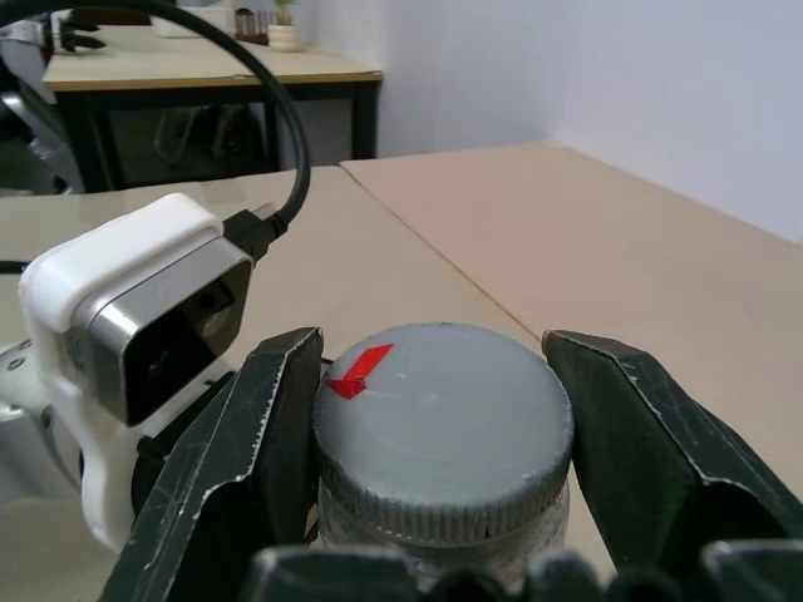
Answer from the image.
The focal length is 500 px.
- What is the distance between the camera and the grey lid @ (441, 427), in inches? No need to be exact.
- about 3 inches
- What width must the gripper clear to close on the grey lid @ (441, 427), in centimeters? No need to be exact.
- about 4 centimeters
